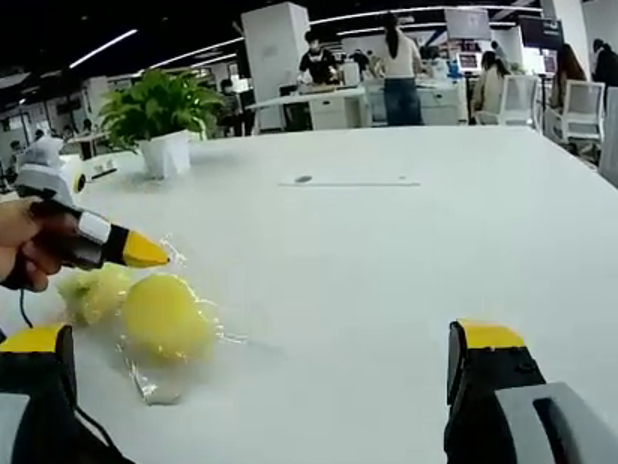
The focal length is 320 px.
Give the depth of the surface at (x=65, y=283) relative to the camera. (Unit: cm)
31

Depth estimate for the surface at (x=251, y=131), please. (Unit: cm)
466

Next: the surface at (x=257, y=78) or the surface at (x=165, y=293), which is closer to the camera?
surface at (x=165, y=293)

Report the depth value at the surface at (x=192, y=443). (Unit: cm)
17

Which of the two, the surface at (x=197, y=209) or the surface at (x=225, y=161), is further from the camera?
surface at (x=225, y=161)

